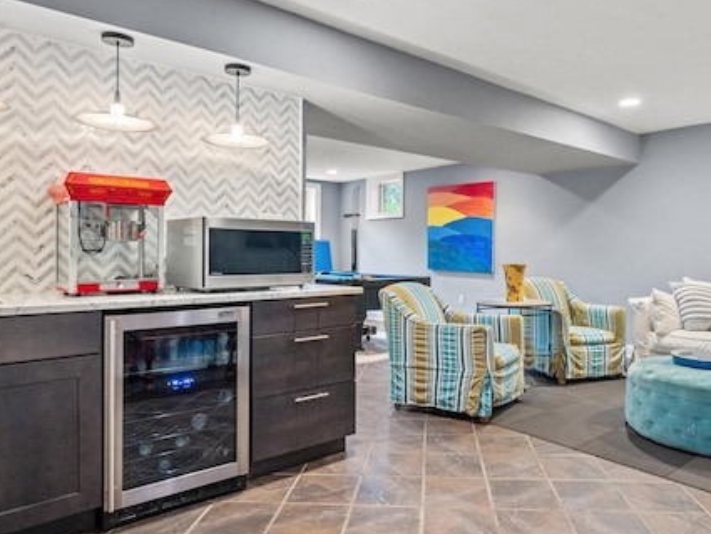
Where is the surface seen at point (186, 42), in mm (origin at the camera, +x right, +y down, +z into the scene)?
(-802, -1082, 2683)

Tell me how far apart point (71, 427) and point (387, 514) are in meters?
1.33

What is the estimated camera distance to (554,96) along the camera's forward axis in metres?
4.31

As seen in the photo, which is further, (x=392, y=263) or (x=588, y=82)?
(x=392, y=263)

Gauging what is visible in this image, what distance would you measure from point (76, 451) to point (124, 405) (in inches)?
9.0

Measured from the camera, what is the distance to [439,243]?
306 inches

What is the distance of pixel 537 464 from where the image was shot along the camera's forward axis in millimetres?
2848

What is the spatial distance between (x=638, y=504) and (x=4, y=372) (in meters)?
2.66

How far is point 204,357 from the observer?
8.60 ft

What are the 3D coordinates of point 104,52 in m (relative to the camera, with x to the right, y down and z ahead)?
(-1.26, -1.09, 2.87)

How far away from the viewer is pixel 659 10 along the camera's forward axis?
2716mm

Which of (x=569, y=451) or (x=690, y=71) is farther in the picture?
(x=690, y=71)

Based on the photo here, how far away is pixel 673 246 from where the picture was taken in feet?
17.3

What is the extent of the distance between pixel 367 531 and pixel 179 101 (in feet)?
8.04

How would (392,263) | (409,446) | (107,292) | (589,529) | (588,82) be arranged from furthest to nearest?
1. (392,263)
2. (588,82)
3. (409,446)
4. (107,292)
5. (589,529)

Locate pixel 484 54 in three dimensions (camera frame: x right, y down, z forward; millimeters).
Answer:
(858, -1409, 3462)

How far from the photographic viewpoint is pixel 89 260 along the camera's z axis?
287cm

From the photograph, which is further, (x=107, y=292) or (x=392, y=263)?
(x=392, y=263)

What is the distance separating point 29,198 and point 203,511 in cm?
166

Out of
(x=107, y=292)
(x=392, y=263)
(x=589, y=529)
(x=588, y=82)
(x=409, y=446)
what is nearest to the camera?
(x=589, y=529)

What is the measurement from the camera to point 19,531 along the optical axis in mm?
2207

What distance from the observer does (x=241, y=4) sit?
2.83 metres

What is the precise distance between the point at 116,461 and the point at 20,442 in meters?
0.36
